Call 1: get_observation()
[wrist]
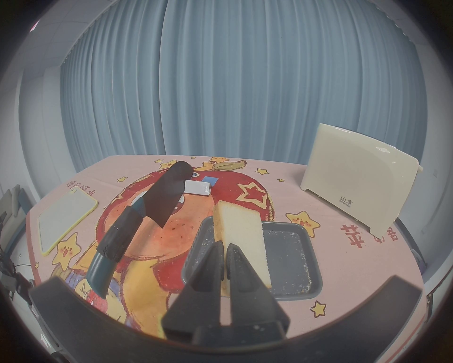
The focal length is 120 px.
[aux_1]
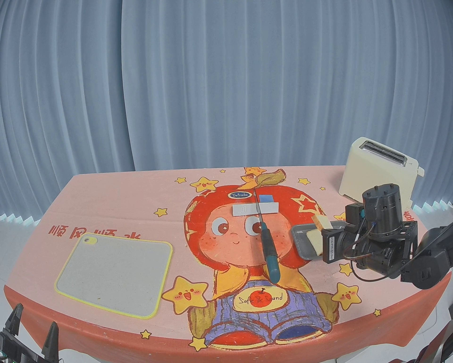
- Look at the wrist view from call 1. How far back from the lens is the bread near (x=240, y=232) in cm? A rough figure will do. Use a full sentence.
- The bread near (x=240, y=232) lies at roughly 10 cm from the camera.
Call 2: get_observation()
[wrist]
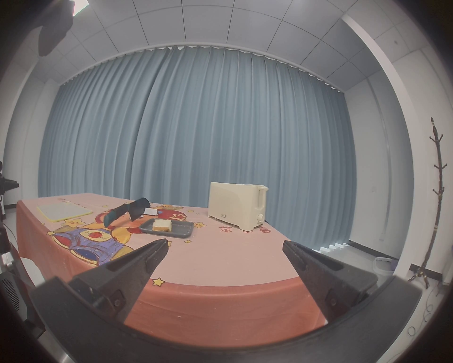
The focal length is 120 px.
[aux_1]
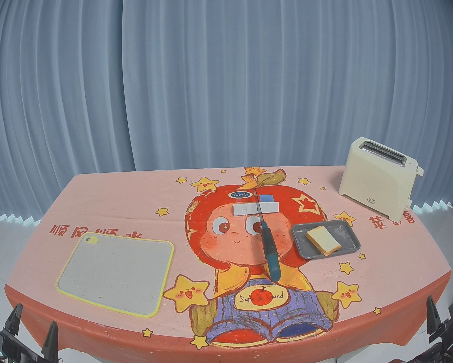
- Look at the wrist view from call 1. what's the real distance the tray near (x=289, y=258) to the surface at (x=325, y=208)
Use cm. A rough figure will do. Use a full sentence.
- From the tray near (x=289, y=258) to the surface at (x=325, y=208) it is 15 cm.
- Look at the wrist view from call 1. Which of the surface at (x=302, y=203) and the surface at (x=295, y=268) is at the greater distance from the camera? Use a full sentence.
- Of the surface at (x=302, y=203) and the surface at (x=295, y=268), the more remote from the camera is the surface at (x=302, y=203).
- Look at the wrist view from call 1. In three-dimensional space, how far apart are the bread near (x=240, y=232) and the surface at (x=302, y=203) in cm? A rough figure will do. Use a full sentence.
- The bread near (x=240, y=232) and the surface at (x=302, y=203) sit about 20 cm from each other.
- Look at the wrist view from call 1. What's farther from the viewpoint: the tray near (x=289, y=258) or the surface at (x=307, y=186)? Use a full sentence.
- Of the pair the tray near (x=289, y=258) and the surface at (x=307, y=186), the one farther out is the surface at (x=307, y=186).
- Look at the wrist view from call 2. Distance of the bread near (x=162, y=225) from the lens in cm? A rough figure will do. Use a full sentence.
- The camera sees the bread near (x=162, y=225) at a depth of 31 cm.
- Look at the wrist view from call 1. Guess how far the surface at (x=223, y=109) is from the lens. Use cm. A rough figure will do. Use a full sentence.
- The distance from the camera to the surface at (x=223, y=109) is 80 cm.
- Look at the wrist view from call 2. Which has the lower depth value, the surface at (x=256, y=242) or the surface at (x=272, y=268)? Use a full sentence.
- Of the surface at (x=256, y=242) and the surface at (x=272, y=268), the lower depth value goes to the surface at (x=272, y=268).
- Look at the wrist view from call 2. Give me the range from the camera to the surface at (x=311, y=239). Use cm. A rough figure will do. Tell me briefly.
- The surface at (x=311, y=239) sits 134 cm from the camera.
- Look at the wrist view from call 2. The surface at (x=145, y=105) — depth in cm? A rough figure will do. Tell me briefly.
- The surface at (x=145, y=105) sits 112 cm from the camera.
